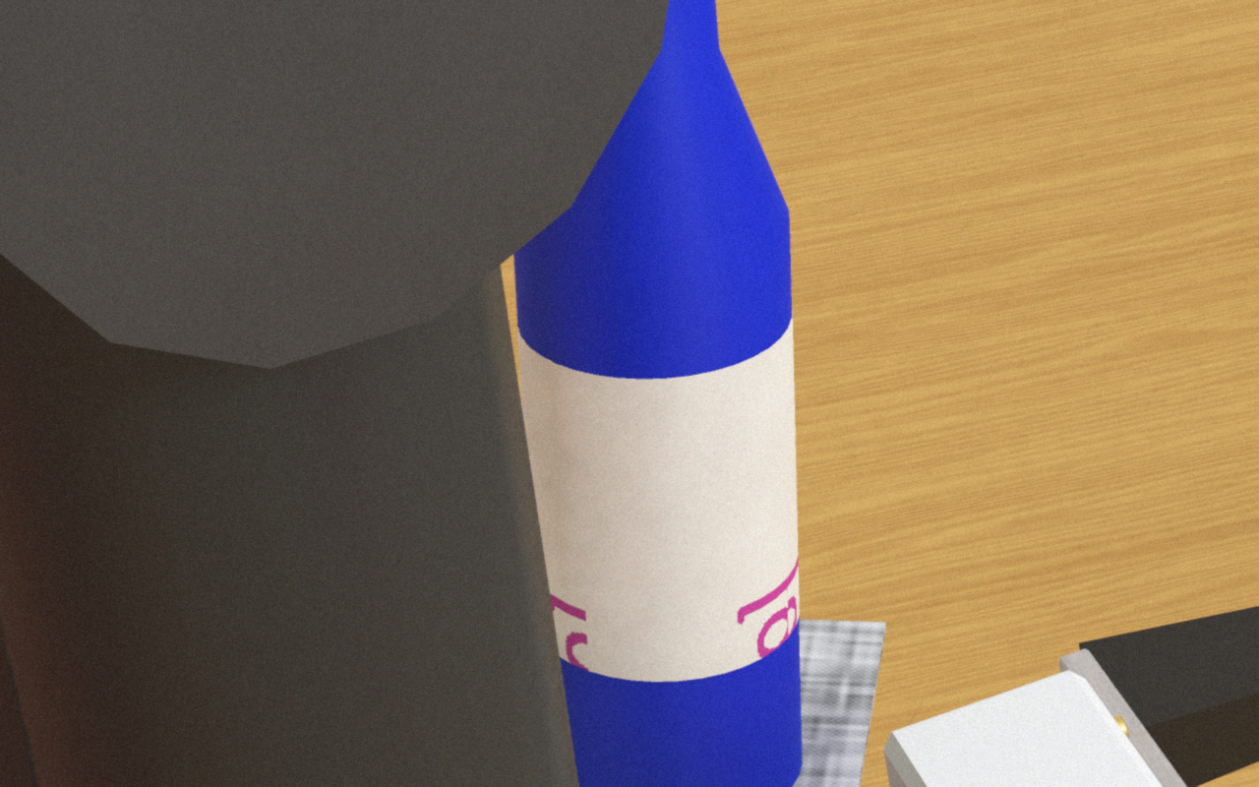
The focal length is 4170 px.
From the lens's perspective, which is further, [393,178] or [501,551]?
[501,551]

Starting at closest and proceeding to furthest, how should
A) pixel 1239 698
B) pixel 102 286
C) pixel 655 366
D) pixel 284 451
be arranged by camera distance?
pixel 102 286 → pixel 284 451 → pixel 1239 698 → pixel 655 366

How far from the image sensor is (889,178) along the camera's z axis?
3.147 meters

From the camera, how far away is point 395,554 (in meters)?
0.539

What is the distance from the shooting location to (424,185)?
19.65 inches

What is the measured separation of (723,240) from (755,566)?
0.262 ft

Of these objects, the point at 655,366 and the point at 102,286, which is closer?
the point at 102,286

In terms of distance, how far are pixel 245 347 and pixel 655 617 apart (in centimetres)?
42.2

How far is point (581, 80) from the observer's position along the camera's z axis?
19.88 inches

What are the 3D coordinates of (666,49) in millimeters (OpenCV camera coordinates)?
(8, -71, 864)

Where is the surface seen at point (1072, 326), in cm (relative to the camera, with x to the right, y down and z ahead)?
(31.0, -4.7, 291.8)

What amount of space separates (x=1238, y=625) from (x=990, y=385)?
2079 mm

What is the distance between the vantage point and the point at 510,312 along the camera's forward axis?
9.748 feet

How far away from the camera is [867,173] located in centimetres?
315.7

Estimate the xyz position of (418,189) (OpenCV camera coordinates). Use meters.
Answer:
(-0.025, -0.024, 0.499)

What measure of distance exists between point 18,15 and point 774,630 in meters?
0.483

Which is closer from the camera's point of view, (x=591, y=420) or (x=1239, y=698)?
(x=1239, y=698)

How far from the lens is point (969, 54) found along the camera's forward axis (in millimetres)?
3352

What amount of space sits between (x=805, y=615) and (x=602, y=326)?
1.713 meters

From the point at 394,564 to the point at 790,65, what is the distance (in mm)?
2826

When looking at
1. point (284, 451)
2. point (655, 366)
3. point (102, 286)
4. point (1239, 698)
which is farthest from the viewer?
point (655, 366)

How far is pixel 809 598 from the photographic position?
2.599 m

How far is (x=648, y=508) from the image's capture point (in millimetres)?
897
